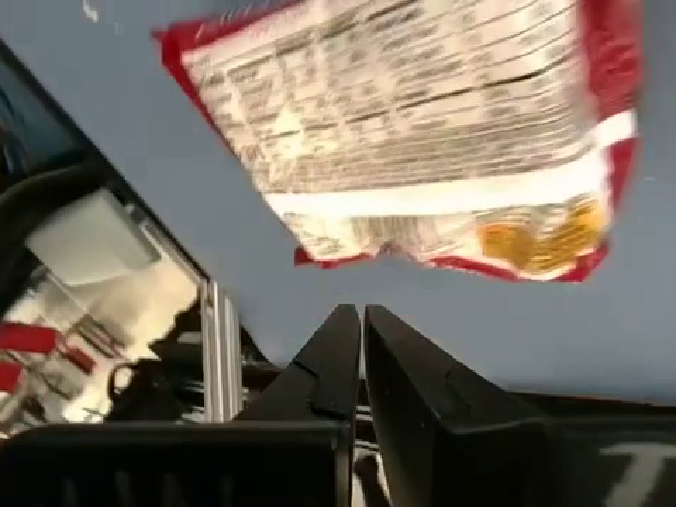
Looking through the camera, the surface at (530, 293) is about 19.1 cm away.
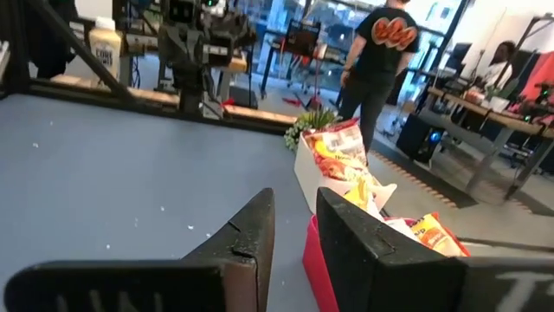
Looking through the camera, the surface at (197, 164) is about 51.0 cm away.
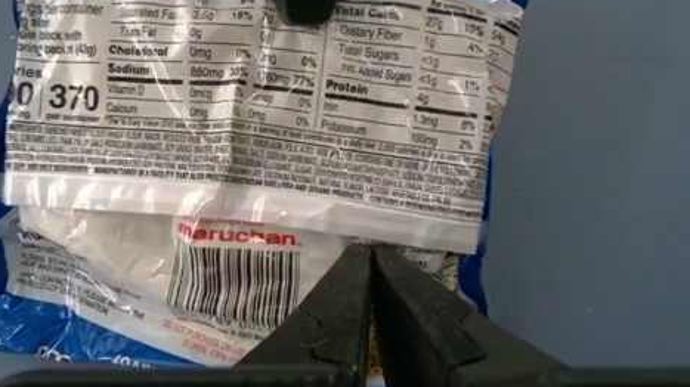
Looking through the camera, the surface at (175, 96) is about 9.6 cm away.
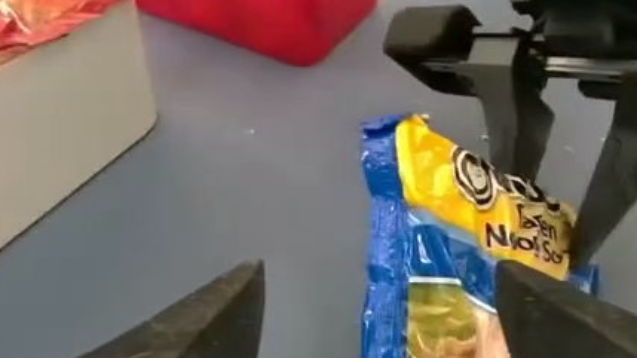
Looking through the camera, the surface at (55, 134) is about 23.4 cm away.
